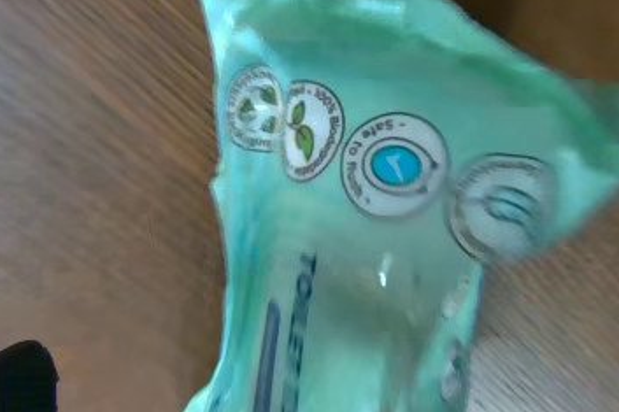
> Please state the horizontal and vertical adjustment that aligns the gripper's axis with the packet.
7 mm right, 41 mm up
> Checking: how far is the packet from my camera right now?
75 mm
